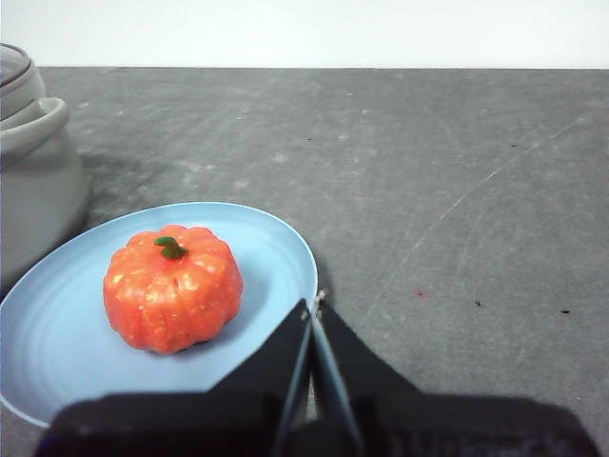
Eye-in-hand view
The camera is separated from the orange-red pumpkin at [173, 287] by 23.5 cm.
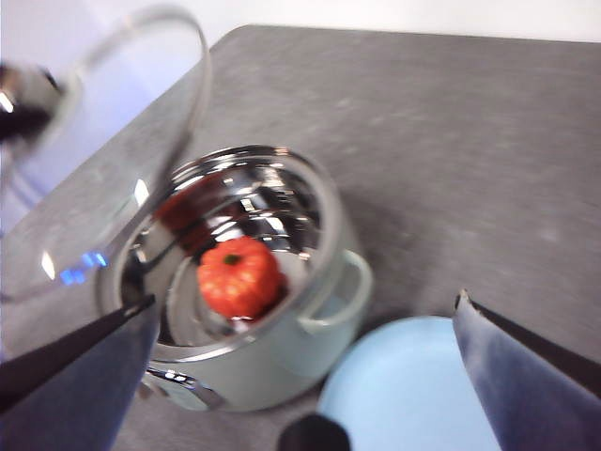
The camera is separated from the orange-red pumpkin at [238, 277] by 38.0 cm.
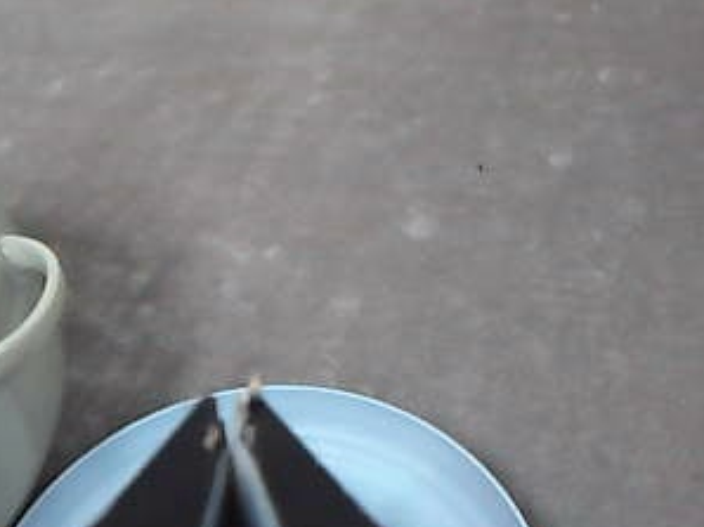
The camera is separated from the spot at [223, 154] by 61.1 cm.
